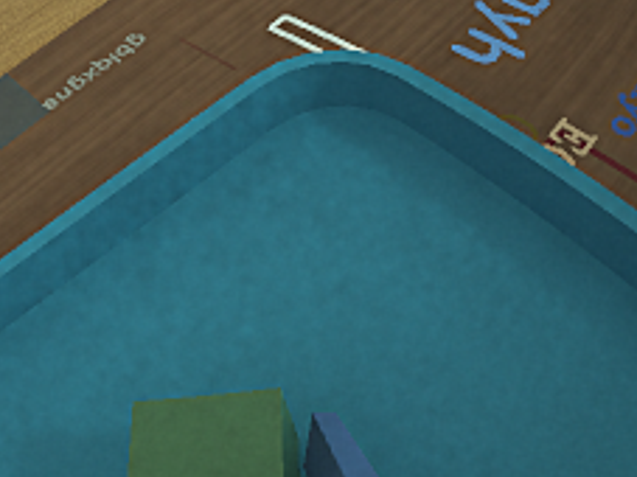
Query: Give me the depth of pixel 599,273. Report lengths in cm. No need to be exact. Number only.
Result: 20
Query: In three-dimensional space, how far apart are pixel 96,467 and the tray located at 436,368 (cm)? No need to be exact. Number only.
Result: 11
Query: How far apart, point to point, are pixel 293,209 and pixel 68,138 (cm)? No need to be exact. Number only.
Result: 11
